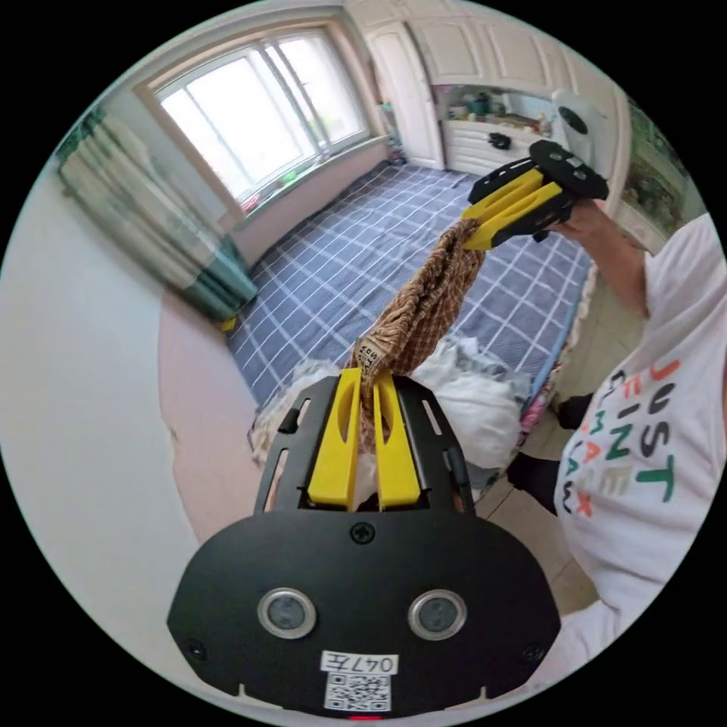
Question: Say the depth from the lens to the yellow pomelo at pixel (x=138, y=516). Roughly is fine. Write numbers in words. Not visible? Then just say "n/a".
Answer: n/a

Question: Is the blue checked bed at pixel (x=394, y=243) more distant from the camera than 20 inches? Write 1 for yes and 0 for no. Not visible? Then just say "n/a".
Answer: 1

